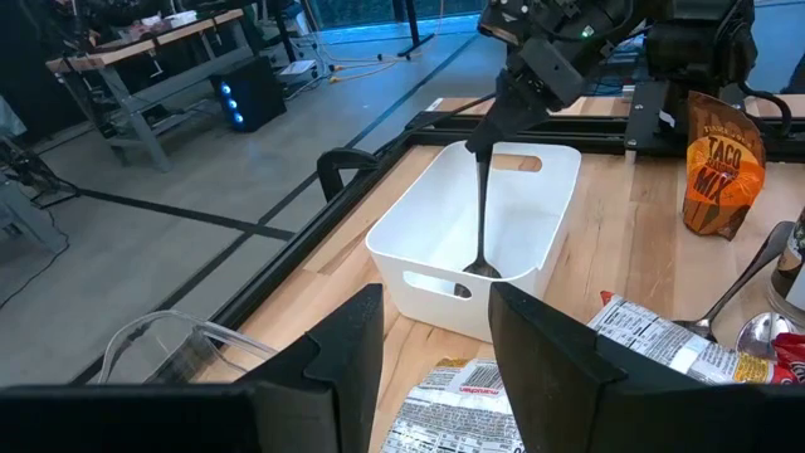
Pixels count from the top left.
What is the maximum extent of the orange pouch? [inches] Round it. Answer in a sentence.

My estimate is 5 inches.

Set the gripper width for the orange pouch: how wide is it? [inches] Round it. Tell me briefly.

Just about 3 inches.

What's the depth to the orange pouch? [inches] Round it. Answer in a sentence.

The depth is 13 inches.

